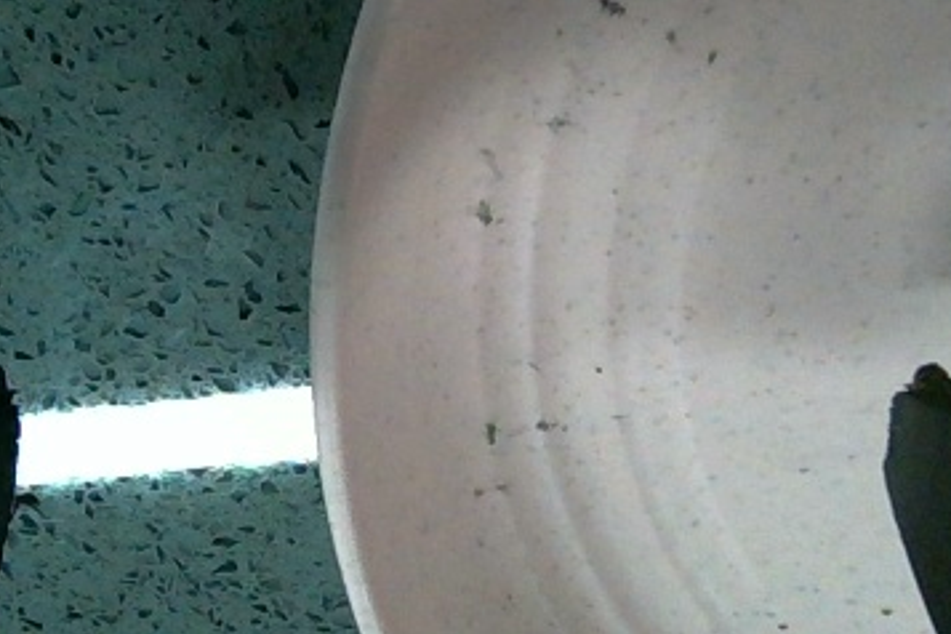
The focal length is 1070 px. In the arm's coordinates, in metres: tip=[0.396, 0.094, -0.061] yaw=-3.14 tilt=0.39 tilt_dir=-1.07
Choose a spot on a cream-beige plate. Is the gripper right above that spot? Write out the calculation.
Cream-beige plate: pixel (773, 75)
Spot straight below the gripper: (455, 364)
Offset right in the image ≈ 0.033 m
Offset up in the image ≈ 0.031 m
Image right, in the arm's axes = (cos(yaw), sin(yaw)) = (cos(-3.14), sin(-3.14)) = (-1.000, -0.002)
Image up, in the arm's axes = (-sin(yaw), cos(yaw)) = (0.002, -1.000)
Move = offset right × image right + offset up × image up = 0.033 × (-1.000, -0.002) + 0.031 × (0.002, -1.000) = (-0.033, -0.031) m
Target = tip + move = (0.396, 0.094) + (-0.033, -0.031) = (0.363, 0.063) m
Distance to move = √((-0.033)² + (-0.031)²) = 0.045 m
Lined up (within 0.02 m)? 0.045 ≥ 0.02, so no
